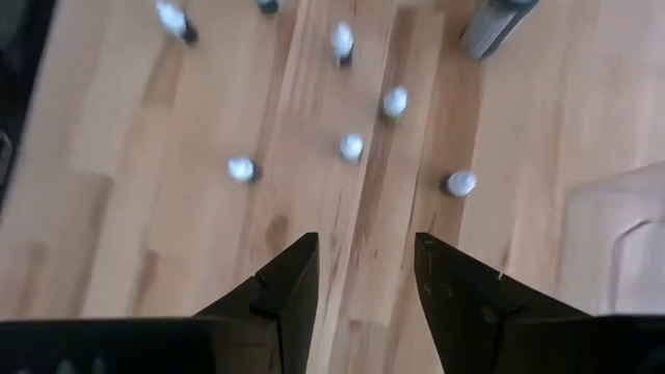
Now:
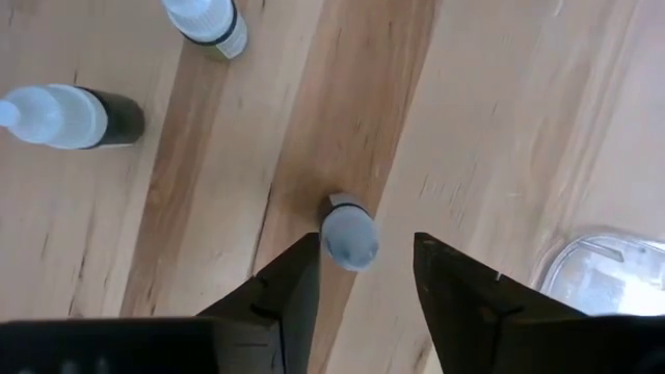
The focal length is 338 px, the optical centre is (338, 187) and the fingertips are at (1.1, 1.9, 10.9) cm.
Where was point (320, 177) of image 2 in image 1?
[439, 167]
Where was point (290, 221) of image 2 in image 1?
[427, 192]
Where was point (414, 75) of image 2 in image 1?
[477, 117]
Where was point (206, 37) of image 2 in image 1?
[394, 116]
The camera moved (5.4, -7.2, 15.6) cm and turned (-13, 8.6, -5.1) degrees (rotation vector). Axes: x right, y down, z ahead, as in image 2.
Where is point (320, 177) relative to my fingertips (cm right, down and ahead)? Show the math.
Match in image 1: (439, 167)
Lens distortion: small
Corrected for the turn = (439, 167) rotated by (13, -8.6, 5.1) degrees = (393, 97)
Disparity in y = 97 − 177 = -80 px
Pixels from centre = 97 − 187 = -90 px
Depth = (focal length × move down − pixels from centre × move ahead) ÷ disparity = (338 × (-7.2) − (-90) × 15.6) ÷ (-80) = (-2433.6 − (-1404)) ÷ (-80) = -1029.6 ÷ (-80) = 12.9 cm
Right of the camera = (x − centre x) × depth ÷ focal length = (320 − 338) × 12.9 ÷ 338 = -0.7 cm
Down from the camera = (y − centre y) × depth ÷ focal length = (177 − 187) × 12.9 ÷ 338 = -0.4 cm
Offset = (right, down, depth) − fingertips = (-0.7, -0.4, 12.9) − (1.1, 1.9, 10.9) = (-1.8, -2.3, 2.0) cm
Would closing now pinch that exact spot? no
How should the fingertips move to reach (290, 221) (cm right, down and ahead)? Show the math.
Match in image 1: (427, 192)
Lens distortion: small
Corrected for the turn = (427, 192) rotated by (13, -8.6, 5.1) degrees = (378, 121)
Disparity in y = 121 − 221 = -100 px
Pixels from centre = 121 − 187 = -66 px
Depth = (focal length × move down − pixels from centre × move ahead) ÷ disparity = (338 × (-7.2) − (-66) × 15.6) ÷ (-100) = (-2433.6 − (-1029.6)) ÷ (-100) = -1404 ÷ (-100) = 14.0 cm
Right of the camera = (x − centre x) × depth ÷ focal length = (290 − 338) × 14.0 ÷ 338 = -2.0 cm
Down from the camera = (y − centre y) × depth ÷ focal length = (221 − 187) × 14.0 ÷ 338 = 1.4 cm
Offset = (right, down, depth) − fingertips = (-2.0, 1.4, 14.0) − (1.1, 1.9, 10.9) = (-3.1, -0.5, 3.1) cm
Would closing now pinch that exact spot? no
